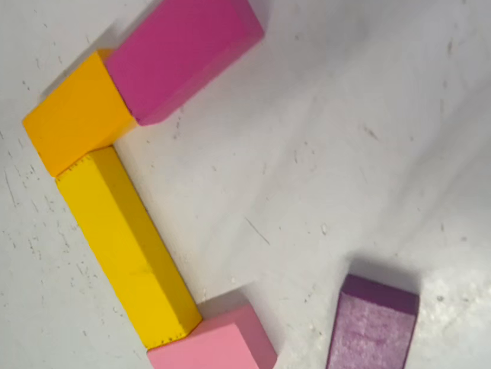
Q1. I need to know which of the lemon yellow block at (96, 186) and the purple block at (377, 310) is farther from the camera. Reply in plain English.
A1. Of the lemon yellow block at (96, 186) and the purple block at (377, 310), the more remote from the camera is the lemon yellow block.

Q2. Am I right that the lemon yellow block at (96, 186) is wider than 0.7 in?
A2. yep

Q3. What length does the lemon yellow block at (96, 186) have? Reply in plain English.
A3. In the real world, the longest dimension of the lemon yellow block at (96, 186) is about 3.5 in.

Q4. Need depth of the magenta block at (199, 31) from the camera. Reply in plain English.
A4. The depth of the magenta block at (199, 31) is 5.5 in.

